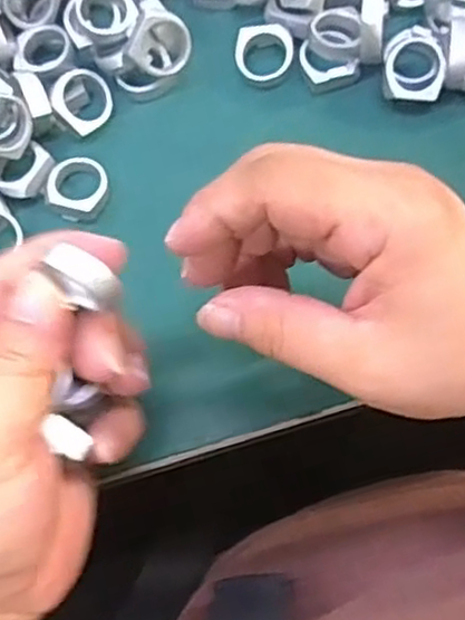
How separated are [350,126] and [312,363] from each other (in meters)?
0.149

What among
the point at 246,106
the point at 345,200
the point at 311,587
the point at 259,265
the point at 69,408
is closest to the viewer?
the point at 345,200

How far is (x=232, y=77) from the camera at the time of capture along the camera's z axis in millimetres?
343

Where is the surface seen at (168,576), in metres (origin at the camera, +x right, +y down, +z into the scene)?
(-0.031, 0.129, 0.354)

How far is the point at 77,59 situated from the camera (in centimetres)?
33.3

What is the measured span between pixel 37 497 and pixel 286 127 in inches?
7.95

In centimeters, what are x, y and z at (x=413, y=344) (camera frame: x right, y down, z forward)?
(5.0, 1.0, 20.7)

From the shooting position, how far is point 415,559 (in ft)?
0.986

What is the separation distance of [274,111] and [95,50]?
0.274ft

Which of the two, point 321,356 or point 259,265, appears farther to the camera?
point 259,265

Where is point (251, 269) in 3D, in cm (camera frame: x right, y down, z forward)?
(0.6, -1.3, 25.4)

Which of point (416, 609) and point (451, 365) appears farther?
point (416, 609)

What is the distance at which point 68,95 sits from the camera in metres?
0.331

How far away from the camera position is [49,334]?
21.0 centimetres

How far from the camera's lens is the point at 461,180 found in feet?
1.046

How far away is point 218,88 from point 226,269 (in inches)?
5.19

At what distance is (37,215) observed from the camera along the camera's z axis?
0.324m

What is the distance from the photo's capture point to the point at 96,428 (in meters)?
0.238

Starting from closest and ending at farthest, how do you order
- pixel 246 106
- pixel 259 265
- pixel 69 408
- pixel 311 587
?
pixel 69 408
pixel 259 265
pixel 311 587
pixel 246 106

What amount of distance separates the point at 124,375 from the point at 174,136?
150 mm

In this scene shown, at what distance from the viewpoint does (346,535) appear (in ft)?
1.105

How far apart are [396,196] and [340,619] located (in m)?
0.165
